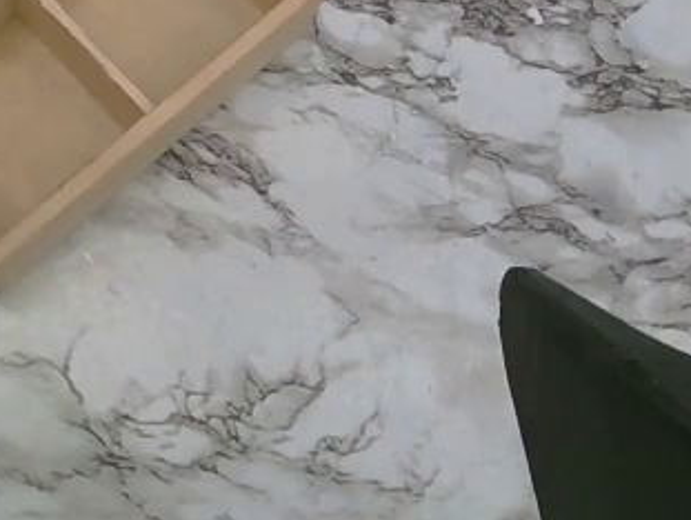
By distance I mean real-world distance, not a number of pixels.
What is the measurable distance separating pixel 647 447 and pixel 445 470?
257 millimetres

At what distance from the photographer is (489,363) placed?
356mm

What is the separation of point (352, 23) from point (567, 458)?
270 millimetres

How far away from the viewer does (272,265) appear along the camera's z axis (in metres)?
0.336

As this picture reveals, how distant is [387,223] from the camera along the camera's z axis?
0.351 m

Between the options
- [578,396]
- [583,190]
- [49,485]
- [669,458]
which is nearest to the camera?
[669,458]

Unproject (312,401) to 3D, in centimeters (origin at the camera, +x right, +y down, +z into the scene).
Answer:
(-1.3, 5.2, 33.4)

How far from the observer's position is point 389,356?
0.345m

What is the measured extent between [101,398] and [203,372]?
1.49 inches

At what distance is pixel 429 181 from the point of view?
1.178 feet

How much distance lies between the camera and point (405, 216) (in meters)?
0.354

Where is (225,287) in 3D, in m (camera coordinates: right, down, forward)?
(-0.046, 0.010, 0.330)

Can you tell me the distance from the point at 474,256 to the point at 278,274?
0.082 meters

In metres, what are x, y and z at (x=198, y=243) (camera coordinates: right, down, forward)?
(-0.056, -0.007, 0.329)

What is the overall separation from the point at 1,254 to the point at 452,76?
0.659 ft

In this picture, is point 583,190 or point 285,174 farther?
point 583,190

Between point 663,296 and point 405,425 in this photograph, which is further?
point 663,296

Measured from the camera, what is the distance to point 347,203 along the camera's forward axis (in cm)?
34.8

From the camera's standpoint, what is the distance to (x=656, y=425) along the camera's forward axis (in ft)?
0.306

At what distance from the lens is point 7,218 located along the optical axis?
30.6 cm

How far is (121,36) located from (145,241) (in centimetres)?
8.1

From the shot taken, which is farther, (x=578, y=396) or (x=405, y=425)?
(x=405, y=425)

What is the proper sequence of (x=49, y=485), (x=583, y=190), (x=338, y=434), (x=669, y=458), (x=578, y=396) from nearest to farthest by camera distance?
(x=669, y=458) → (x=578, y=396) → (x=49, y=485) → (x=338, y=434) → (x=583, y=190)
